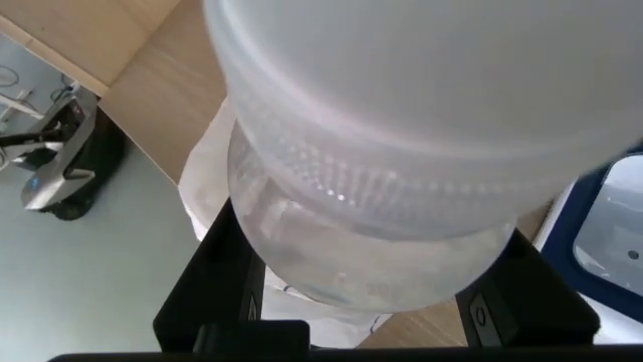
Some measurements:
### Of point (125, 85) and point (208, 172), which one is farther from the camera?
point (125, 85)

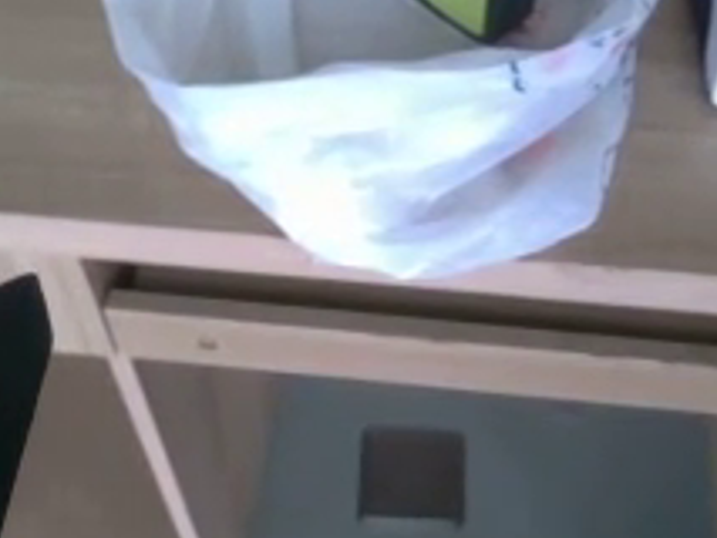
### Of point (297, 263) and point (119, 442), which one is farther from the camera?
point (119, 442)

